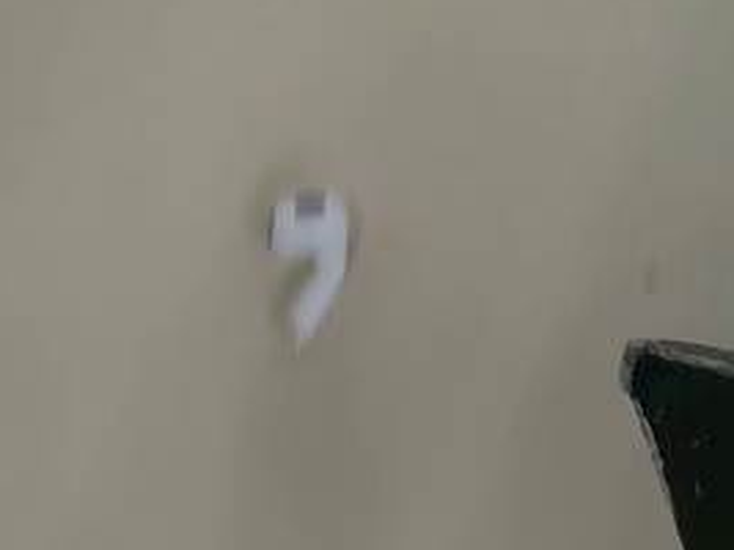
more distant of the spot at <680, 488> / the spot at <367, 160>	the spot at <367, 160>
the spot at <342, 158> range from camera	21.1 cm
measured depth of the spot at <196, 240>	20.2 cm
